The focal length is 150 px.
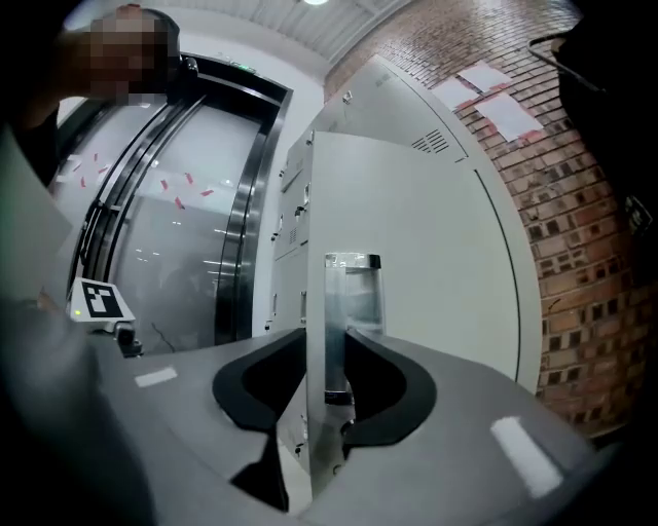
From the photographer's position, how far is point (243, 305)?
2.421 ft

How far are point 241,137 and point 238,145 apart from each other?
0.10m

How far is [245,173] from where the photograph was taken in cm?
87.8

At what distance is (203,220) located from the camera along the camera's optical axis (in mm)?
701

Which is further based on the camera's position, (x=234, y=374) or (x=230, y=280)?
(x=230, y=280)

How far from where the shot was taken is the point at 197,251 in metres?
0.67

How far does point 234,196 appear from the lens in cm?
82.3

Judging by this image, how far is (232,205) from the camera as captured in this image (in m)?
0.81

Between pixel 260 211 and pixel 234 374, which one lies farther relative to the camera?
pixel 260 211

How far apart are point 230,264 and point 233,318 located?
0.29 meters

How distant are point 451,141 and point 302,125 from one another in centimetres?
137.6

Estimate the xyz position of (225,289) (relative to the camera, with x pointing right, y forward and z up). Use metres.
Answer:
(-0.548, 0.727, -0.158)

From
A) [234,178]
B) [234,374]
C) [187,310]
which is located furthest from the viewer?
[234,178]

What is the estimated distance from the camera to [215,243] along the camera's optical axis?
72.9cm

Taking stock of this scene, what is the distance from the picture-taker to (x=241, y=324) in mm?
712

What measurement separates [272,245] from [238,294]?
329 mm

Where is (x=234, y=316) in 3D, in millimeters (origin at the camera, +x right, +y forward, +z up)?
(-494, 715, -302)
